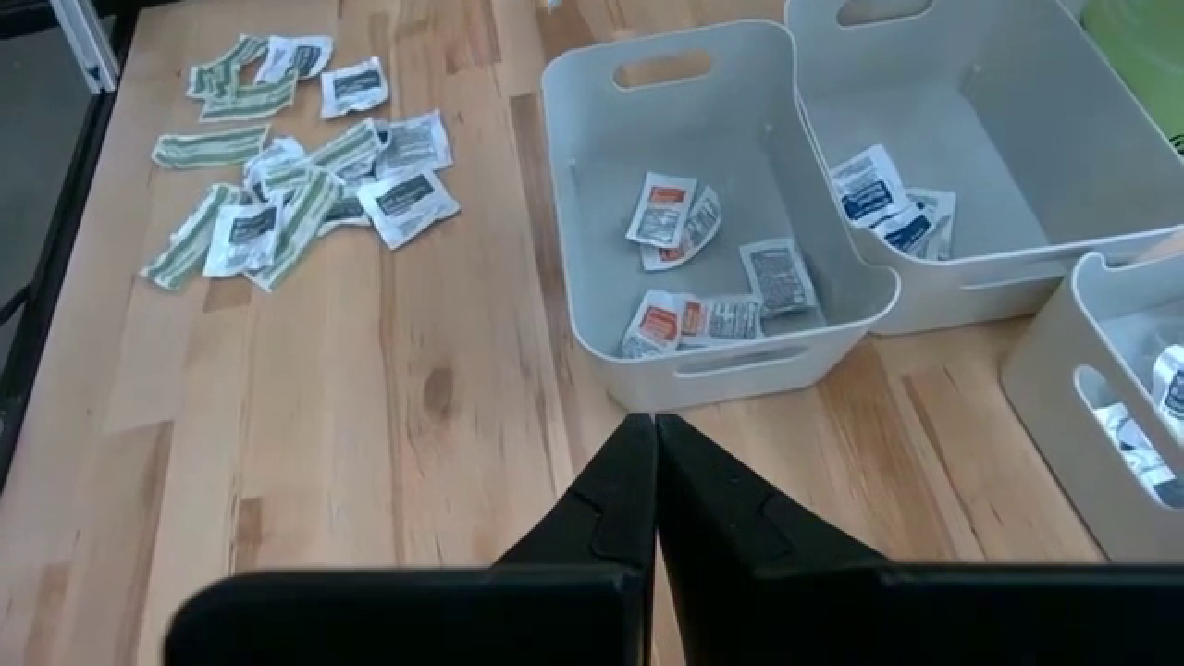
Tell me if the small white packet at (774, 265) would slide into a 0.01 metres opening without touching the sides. no
